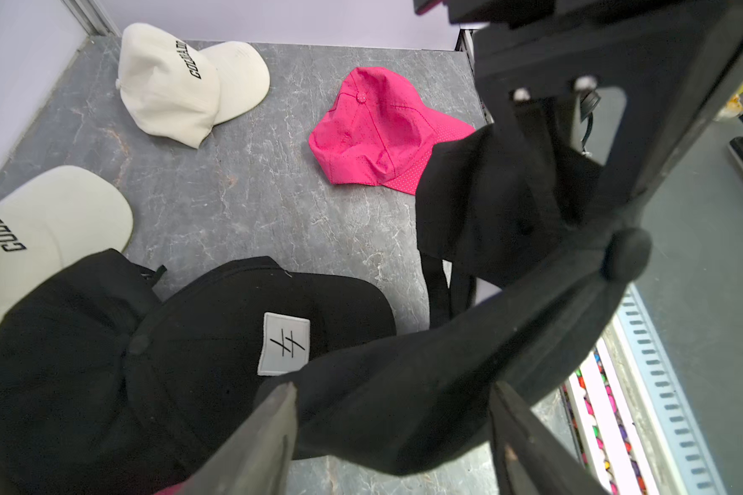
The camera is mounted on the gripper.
<question>What is the lateral distance, with direction, from the gripper tips to the patched black cap at 240,330?</question>
<answer>12.1 centimeters left</answer>
<question>Estimate how far from the lens the patched black cap at 240,330 is.</question>
<answer>23.6 centimeters</answer>
